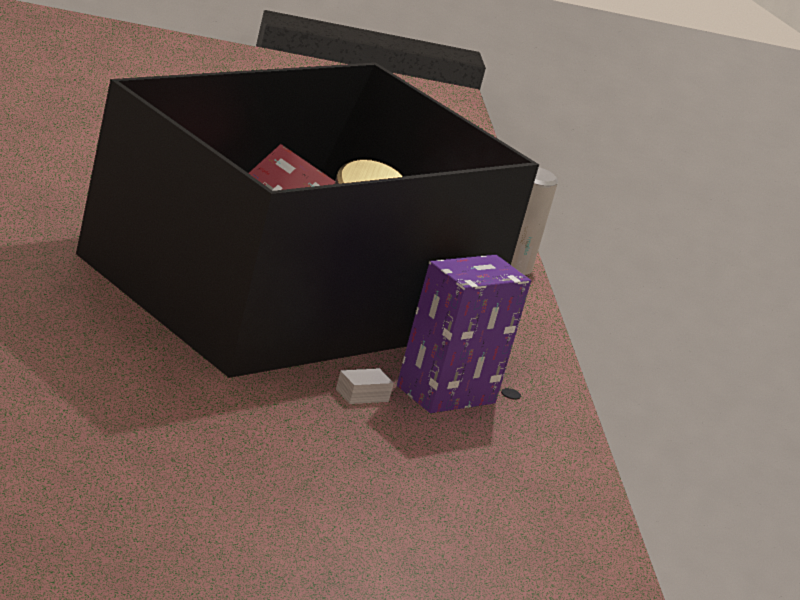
**Guess how far the box located at [463, 333] is from the lens.**
The box located at [463, 333] sits about 2.5 meters away.

**If I drew a straight line from the box located at [463, 333] to the spot at [455, 185], how long would it be?**
0.2 meters or so.

**For the spot at [410, 286] and the spot at [189, 516], whose distance to the camera is larger?**
Looks like the spot at [410, 286].

**What's the depth to the block located at [364, 386]?**
Somewhere near 2.5 meters.

